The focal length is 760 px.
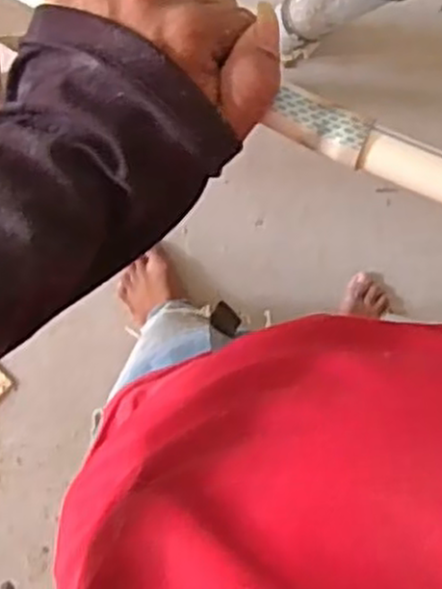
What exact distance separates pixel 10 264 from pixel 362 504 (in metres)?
0.161

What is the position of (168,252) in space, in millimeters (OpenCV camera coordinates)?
(-91, -77, 1324)

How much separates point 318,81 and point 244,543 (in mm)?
1066

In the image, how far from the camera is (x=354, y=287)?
1.263 meters

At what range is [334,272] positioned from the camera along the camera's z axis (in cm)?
128.6

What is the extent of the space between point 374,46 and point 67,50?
3.307 ft

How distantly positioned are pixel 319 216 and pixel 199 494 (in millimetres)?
1030

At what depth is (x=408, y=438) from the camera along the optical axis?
0.862ft

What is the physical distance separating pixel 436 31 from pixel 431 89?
9.8cm

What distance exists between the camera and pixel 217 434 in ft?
1.126

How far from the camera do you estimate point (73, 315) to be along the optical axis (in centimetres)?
132.2

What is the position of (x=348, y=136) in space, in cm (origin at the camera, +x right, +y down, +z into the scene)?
(5.4, -6.7, 31.1)

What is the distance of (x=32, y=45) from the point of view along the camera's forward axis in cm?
32.1

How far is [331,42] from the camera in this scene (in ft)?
3.911

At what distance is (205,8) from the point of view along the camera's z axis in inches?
12.01

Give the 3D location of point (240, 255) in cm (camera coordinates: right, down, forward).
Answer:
(3.3, -6.9, 127.5)

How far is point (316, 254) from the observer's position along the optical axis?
1.285m

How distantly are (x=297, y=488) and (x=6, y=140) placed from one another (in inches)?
7.09
